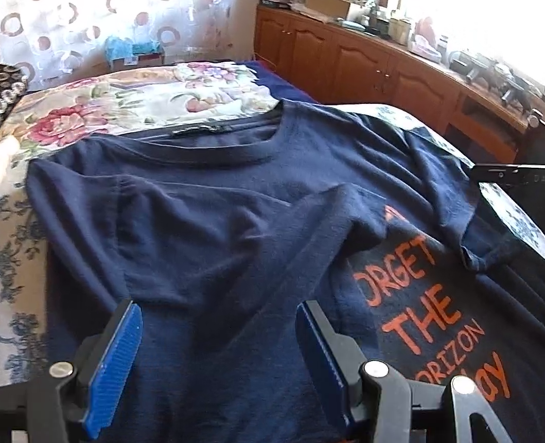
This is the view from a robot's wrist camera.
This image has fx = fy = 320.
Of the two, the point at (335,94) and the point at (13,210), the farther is the point at (335,94).
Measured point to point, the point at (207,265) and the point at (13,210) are 6 inches apart.
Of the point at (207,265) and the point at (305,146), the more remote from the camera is the point at (305,146).
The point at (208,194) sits 9 inches from the camera.
